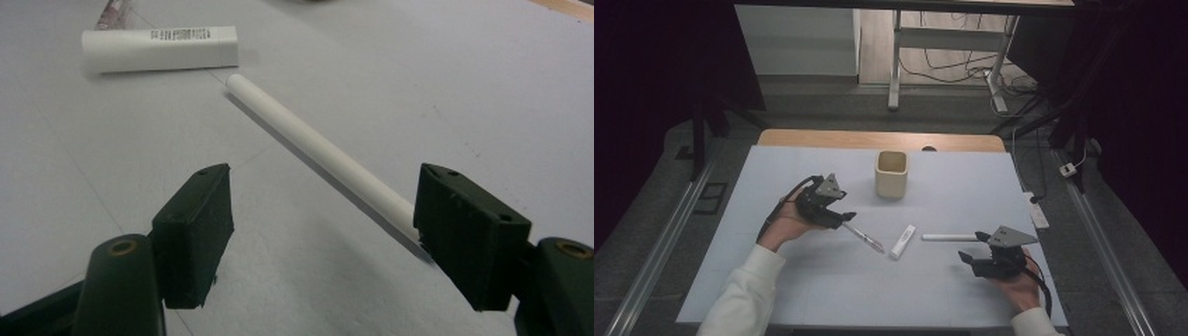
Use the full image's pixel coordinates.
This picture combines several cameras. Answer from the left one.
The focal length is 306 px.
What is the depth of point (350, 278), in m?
0.125
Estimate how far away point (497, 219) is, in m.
0.065
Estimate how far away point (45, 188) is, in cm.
14.1
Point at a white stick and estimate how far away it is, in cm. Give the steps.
Position in the image: (316, 147)
Endpoints: (320, 164), (334, 147)
Apparent span = √((334 − 320)² + (164 − 147)²) = 22 px
Actual span ≈ 1.1 cm
Depth = focal length × actual span / apparent span = 306 × 1.1 / 22 = 15.3 cm
